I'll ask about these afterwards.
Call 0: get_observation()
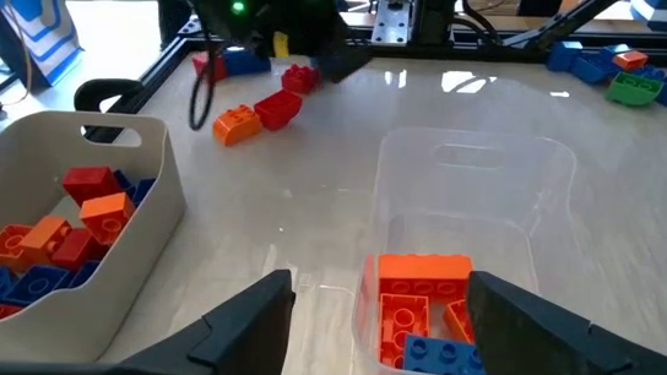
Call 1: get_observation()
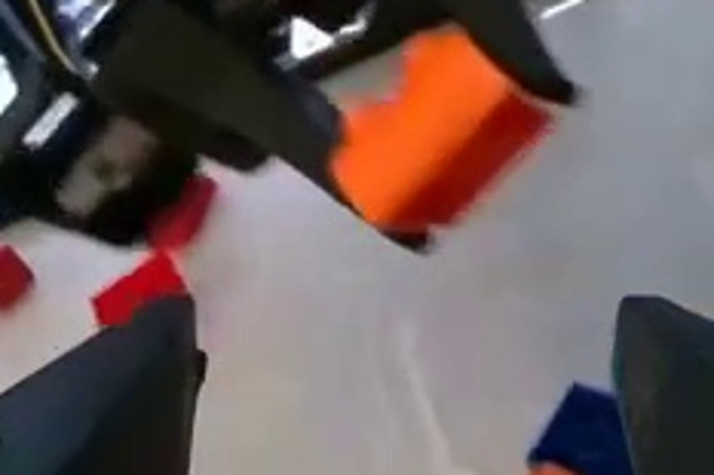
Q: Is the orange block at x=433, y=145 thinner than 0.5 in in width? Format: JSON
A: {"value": false}
